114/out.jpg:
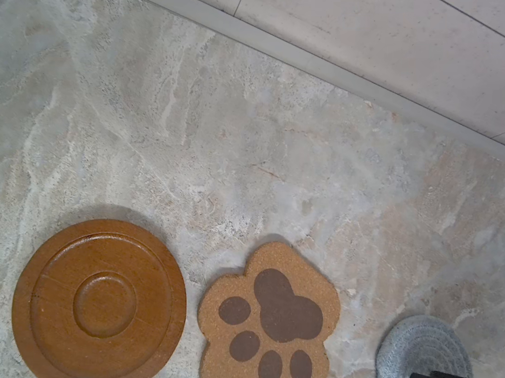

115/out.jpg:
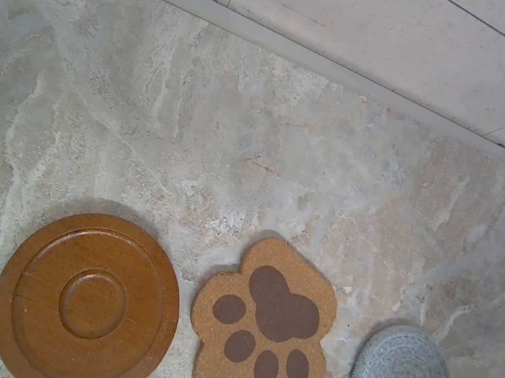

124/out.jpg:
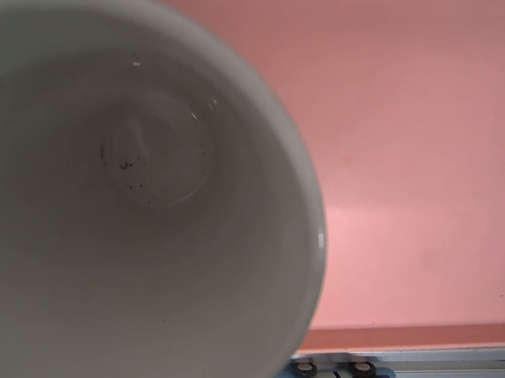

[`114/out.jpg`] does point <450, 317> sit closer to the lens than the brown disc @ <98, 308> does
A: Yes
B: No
B
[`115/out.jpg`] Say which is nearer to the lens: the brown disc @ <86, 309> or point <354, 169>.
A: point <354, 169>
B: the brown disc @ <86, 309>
B
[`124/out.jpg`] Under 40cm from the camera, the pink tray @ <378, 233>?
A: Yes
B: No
A
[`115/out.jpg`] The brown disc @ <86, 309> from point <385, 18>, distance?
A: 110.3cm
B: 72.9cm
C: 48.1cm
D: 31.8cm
D
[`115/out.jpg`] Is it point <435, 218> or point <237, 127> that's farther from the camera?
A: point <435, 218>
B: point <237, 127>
A
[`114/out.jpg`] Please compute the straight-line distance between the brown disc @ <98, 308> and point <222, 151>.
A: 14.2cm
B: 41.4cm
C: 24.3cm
A
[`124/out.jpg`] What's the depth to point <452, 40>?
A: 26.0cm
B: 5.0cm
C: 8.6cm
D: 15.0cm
D
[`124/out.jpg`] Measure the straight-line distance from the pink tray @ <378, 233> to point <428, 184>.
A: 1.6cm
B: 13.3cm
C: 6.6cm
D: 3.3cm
D
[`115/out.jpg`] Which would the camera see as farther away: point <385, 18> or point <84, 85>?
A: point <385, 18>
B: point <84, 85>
A
